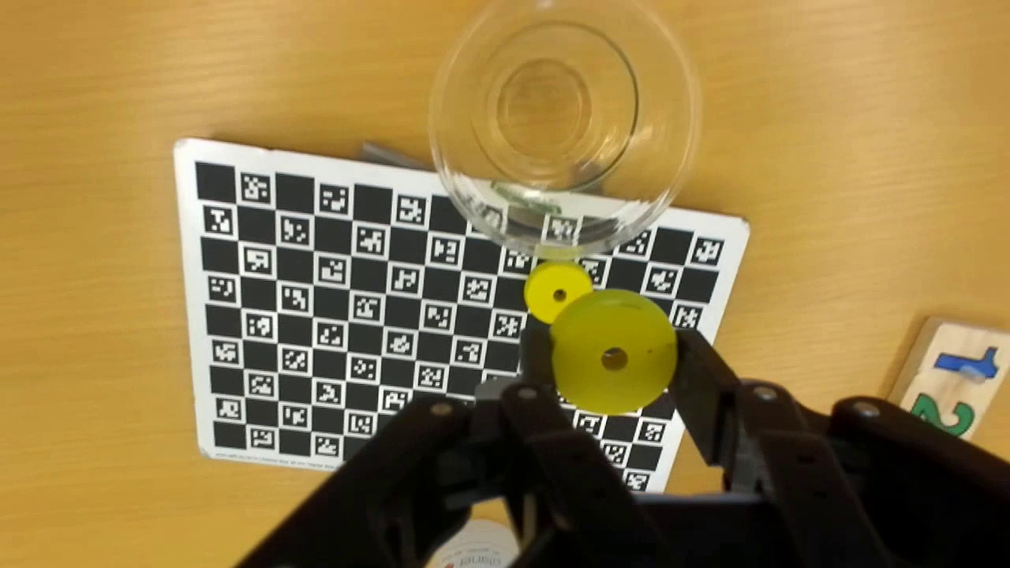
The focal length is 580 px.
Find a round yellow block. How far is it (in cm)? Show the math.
Position in the image: (623, 379)
Edges: (609, 289), (619, 415)
Apparent size = √((619 − 609)² + (415 − 289)²) = 126 px
Real size ≈ 3.7 cm
Distance = focal length × real size ÷ apparent size = 580 × 3.7 ÷ 126 = 17.0 cm
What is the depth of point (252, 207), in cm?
30.2
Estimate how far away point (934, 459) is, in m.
0.10
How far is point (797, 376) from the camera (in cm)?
35.8
